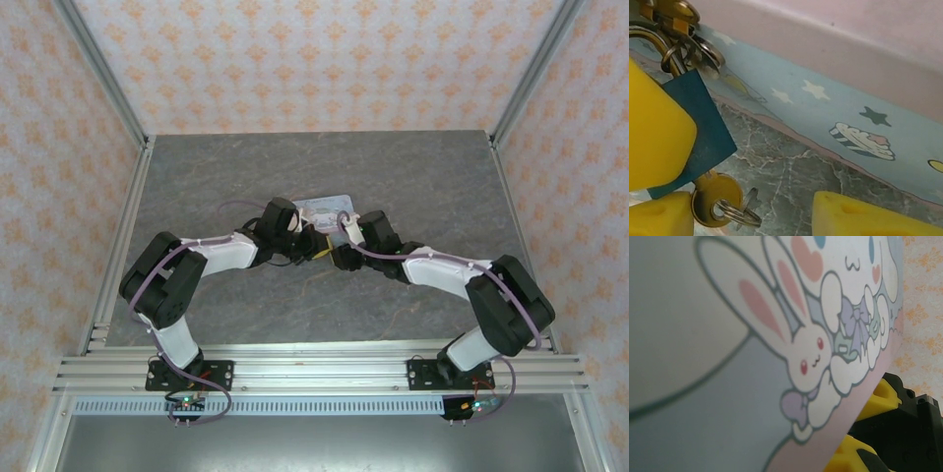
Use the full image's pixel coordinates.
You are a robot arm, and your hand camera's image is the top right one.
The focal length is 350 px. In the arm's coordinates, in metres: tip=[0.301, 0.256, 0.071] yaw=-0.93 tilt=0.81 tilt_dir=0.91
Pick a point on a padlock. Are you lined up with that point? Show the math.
Padlock: at (698, 119)
Where the gripper would land if lowered vertically: (756, 208)
Gap right in the picture: about -0.009 m
Gap up in the picture: about 0.021 m
Picture right, in the arm's axes = (cos(yaw), sin(yaw)) = (cos(-0.93), sin(-0.93)) = (0.598, -0.802)
Picture up, in the arm's axes = (-sin(yaw), cos(yaw)) = (0.802, 0.598)
Move = gap right * picture right + gap up * picture up = -0.009 * (0.598, -0.802) + 0.021 * (0.802, 0.598) = (0.011, 0.020) m
New position = tip + move = (0.301, 0.256) + (0.011, 0.020) = (0.312, 0.276) m
Distance to move = sqrt(0.011^2 + 0.020^2) = 0.023 m
Lined up (within 0.02 m)? 0.023 >= 0.02, so no
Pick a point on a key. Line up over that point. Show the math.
Key: at (706, 202)
Where the gripper would land if lowered vertically: (756, 208)
Gap right in the picture: about -0.011 m
Gap up in the picture: about 0.002 m
Picture right, in the arm's axes = (cos(yaw), sin(yaw)) = (cos(-0.93), sin(-0.93)) = (0.598, -0.802)
Picture up, in the arm's axes = (-sin(yaw), cos(yaw)) = (0.802, 0.598)
Move = gap right * picture right + gap up * picture up = -0.011 * (0.598, -0.802) + 0.002 * (0.802, 0.598) = (-0.005, 0.010) m
New position = tip + move = (0.301, 0.256) + (-0.005, 0.010) = (0.296, 0.266) m
Distance to move = sqrt((-0.005)^2 + 0.010^2) = 0.011 m
Lined up already (within 0.02 m)? 0.011 < 0.02, so yes
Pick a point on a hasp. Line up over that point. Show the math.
Hasp: at (656, 0)
Where the gripper would land if lowered vertically: (756, 208)
Gap right in the picture: about -0.011 m
Gap up in the picture: about 0.043 m
Picture right, in the arm's axes = (cos(yaw), sin(yaw)) = (cos(-0.93), sin(-0.93)) = (0.598, -0.802)
Picture up, in the arm's axes = (-sin(yaw), cos(yaw)) = (0.802, 0.598)
Move = gap right * picture right + gap up * picture up = -0.011 * (0.598, -0.802) + 0.043 * (0.802, 0.598) = (0.028, 0.035) m
New position = tip + move = (0.301, 0.256) + (0.028, 0.035) = (0.329, 0.291) m
Distance to move = sqrt(0.028^2 + 0.035^2) = 0.045 m
Lined up already (within 0.02 m)? 0.045 >= 0.02, so no
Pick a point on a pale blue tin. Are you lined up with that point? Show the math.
Pale blue tin: at (867, 0)
Where the gripper would land if lowered vertically: (756, 208)
Gap right in the picture: about 0.031 m
Gap up in the picture: about 0.033 m
Picture right, in the arm's axes = (cos(yaw), sin(yaw)) = (cos(-0.93), sin(-0.93)) = (0.598, -0.802)
Picture up, in the arm's axes = (-sin(yaw), cos(yaw)) = (0.802, 0.598)
Move = gap right * picture right + gap up * picture up = 0.031 * (0.598, -0.802) + 0.033 * (0.802, 0.598) = (0.045, -0.005) m
New position = tip + move = (0.301, 0.256) + (0.045, -0.005) = (0.346, 0.251) m
Distance to move = sqrt(0.045^2 + (-0.005)^2) = 0.045 m
Lined up (within 0.02 m)? 0.045 >= 0.02, so no
